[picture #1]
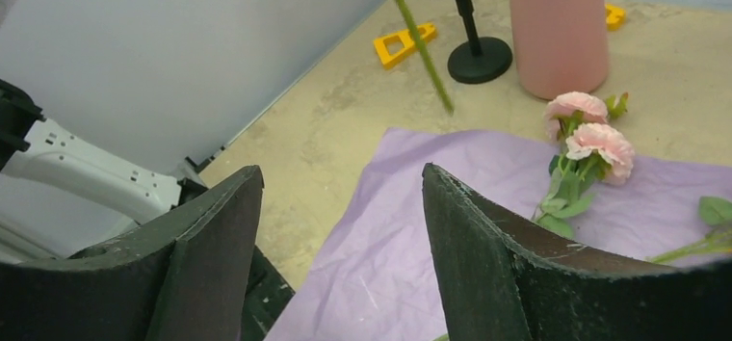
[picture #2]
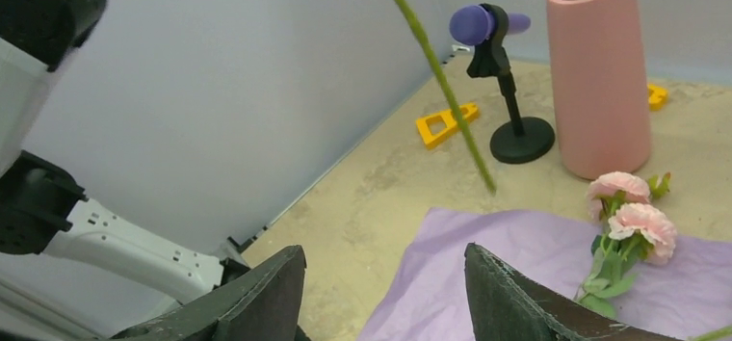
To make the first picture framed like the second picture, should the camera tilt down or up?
up
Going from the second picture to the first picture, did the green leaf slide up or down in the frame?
up
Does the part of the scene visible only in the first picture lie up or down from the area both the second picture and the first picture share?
down
